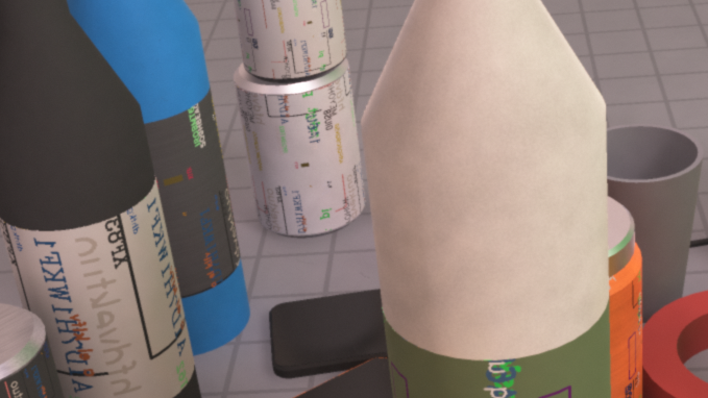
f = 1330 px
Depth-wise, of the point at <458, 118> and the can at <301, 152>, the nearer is the point at <458, 118>.
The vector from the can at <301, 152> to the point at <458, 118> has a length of 406 millimetres.
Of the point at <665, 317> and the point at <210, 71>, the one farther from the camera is the point at <210, 71>.
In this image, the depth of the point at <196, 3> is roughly 1287 millimetres.
